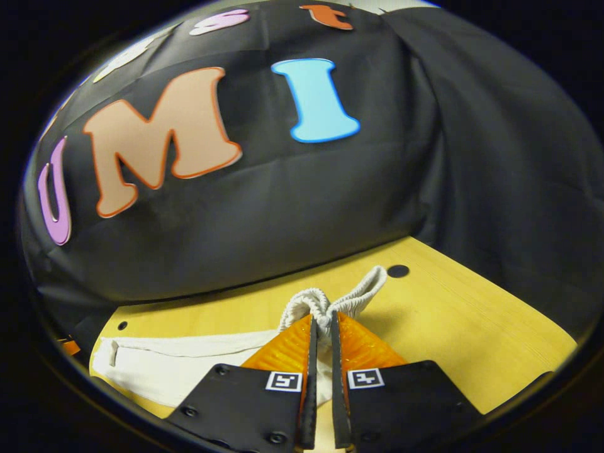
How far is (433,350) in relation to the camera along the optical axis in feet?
0.669

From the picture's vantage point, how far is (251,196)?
1.329ft

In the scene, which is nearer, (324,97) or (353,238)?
(324,97)

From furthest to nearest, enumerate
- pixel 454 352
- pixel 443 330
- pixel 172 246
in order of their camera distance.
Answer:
pixel 172 246
pixel 443 330
pixel 454 352

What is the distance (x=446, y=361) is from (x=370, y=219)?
1.329 feet

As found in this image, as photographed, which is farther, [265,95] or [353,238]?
[353,238]

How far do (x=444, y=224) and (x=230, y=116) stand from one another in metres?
0.666

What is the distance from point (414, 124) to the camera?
416 mm

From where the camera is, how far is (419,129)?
42.1 cm

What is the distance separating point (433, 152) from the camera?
45.3cm

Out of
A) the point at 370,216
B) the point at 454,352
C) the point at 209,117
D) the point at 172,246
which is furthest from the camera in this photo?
the point at 370,216

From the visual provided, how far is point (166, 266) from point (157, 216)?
146 millimetres

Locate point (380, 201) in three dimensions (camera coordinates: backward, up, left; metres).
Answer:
(-0.474, 0.072, -0.197)

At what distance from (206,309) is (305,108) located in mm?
590

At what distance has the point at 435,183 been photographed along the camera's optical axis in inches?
18.90

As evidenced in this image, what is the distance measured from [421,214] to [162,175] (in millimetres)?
680

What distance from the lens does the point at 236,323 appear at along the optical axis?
1.231ft

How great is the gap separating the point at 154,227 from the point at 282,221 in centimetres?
30.4

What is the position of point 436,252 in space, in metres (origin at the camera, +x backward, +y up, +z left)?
(-0.452, -0.079, -0.361)

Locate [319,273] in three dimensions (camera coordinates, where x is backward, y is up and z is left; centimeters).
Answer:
(-50.3, -13.7, -4.5)

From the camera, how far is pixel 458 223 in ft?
1.562

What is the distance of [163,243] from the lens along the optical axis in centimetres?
38.8

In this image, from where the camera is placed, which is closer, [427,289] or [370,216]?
[427,289]
